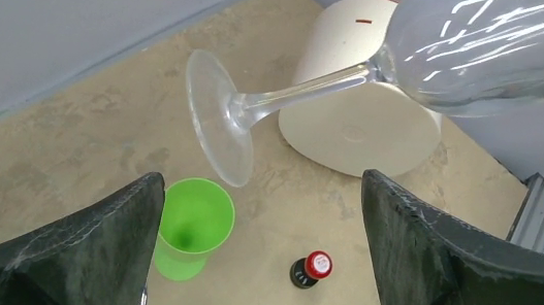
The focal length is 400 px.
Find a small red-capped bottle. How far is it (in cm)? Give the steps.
Position in the image: (312, 268)
Edges: (305, 258), (317, 281)
Apparent size = √((317 − 305)² + (281 − 258)²) = 26 px
Actual size ≈ 3.3 cm
Distance from the camera = focal length × actual size ÷ apparent size = 400 × 3.3 ÷ 26 = 50.8 cm
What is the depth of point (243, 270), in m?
0.570
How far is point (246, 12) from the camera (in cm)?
85.0
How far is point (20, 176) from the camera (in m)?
0.546
